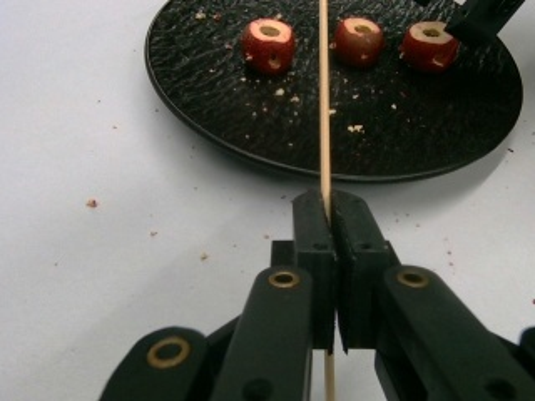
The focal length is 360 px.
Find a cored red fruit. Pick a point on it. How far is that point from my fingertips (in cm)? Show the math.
Where the fingertips would meet: pixel (318, 224), depth: about 11.4 cm
Cored red fruit: pixel (268, 39), depth: about 19.0 cm
Forward = object depth - fingertip depth = 19.0 - 11.4 = 7.6 cm
Right of the fingertips: about -2.0 cm
Down from the fingertips: about -9.2 cm
Total distance = sqrt(forward^2 + right^2 + down^2) = sqrt(7.6^2 + (-2.0)^2 + (-9.2)^2) = 12.1 cm
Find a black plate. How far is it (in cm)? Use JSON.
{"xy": [433, 121], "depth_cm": 18.6}
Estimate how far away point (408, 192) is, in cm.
17.4
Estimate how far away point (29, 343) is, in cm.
12.3
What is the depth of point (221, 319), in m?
0.132
